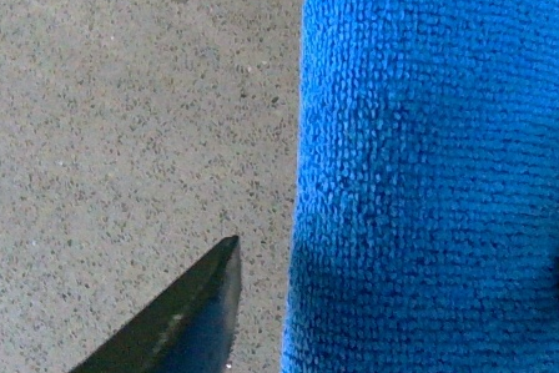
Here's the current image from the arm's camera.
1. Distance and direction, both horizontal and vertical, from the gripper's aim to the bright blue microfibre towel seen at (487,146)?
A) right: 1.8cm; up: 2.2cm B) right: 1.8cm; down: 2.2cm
A
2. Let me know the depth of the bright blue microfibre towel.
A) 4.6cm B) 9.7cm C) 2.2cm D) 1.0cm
B
